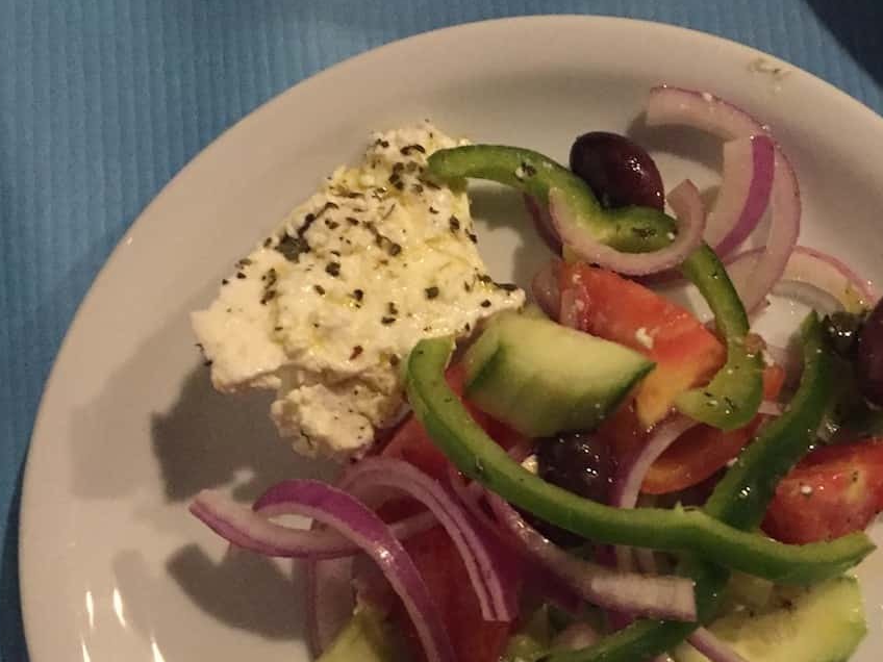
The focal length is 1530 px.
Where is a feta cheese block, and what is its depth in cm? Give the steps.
Position in the image: (352, 297)
Edge pixels: (272, 419), (462, 143)
Span in the image = sqrt((462 - 272)**2 + (419 - 143)**2) = 335 px
Real span ~ 7.0 cm
Depth = focal length * real span / span in the image = 1530 * 7.0 / 335 = 32.0 cm
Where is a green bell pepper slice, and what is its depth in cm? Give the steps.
Position in the image: (599, 514)
Edge pixels: (408, 401), (835, 575)
Span in the image = sqrt((835 - 408)**2 + (575 - 401)**2) = 461 px
Real span ~ 9.2 cm
Depth = focal length * real span / span in the image = 1530 * 9.2 / 461 = 30.5 cm
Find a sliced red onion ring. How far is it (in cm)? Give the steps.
Position in the image: (279, 535)
Edge pixels: (188, 510), (430, 527)
Span in the image = sqrt((430 - 188)**2 + (527 - 510)**2) = 243 px
Real span ~ 5.1 cm
Depth = focal length * real span / span in the image = 1530 * 5.1 / 243 = 32.1 cm
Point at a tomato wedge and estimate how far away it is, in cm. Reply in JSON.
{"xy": [450, 569], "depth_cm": 32.0}
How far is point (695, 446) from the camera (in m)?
0.326
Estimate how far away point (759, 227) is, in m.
0.354
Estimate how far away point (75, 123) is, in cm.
37.0
